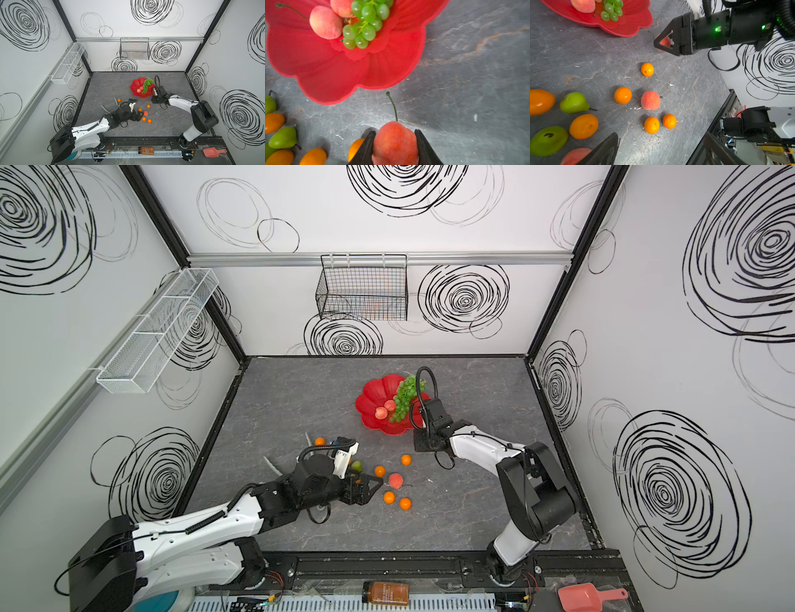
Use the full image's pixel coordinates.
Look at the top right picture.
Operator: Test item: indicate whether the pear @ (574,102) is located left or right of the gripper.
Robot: left
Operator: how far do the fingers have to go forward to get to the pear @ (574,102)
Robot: ~5 centimeters
